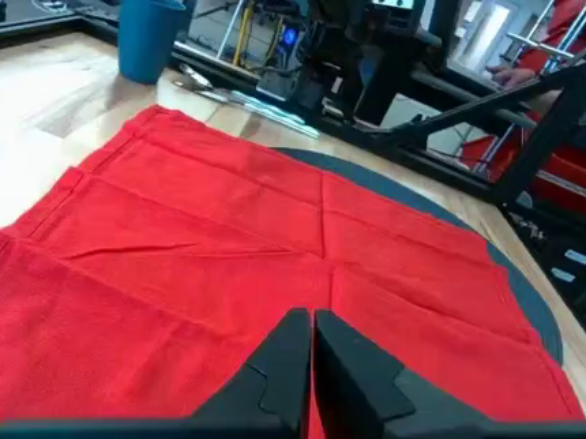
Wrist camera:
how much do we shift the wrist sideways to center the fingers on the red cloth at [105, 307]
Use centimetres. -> 10.6 cm to the left
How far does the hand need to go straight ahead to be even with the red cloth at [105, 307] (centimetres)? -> 13.1 cm
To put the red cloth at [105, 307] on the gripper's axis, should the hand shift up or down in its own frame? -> down
